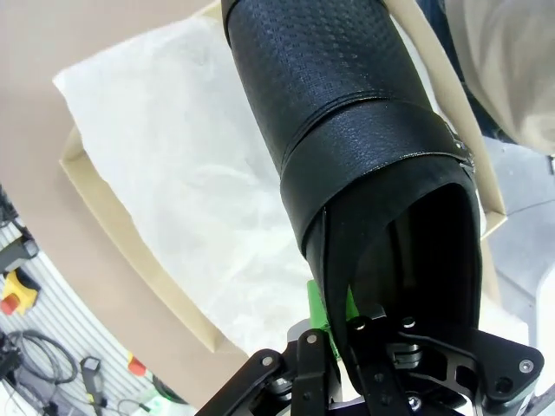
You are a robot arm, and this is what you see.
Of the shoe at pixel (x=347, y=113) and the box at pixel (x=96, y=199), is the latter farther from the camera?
yes
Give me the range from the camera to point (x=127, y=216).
Close to 36.8 centimetres.
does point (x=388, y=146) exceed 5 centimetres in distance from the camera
yes
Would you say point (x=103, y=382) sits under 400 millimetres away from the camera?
no
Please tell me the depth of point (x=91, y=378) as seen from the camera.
Around 56.3 centimetres.
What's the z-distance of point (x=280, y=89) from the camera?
Roughly 10.6 centimetres from the viewpoint.
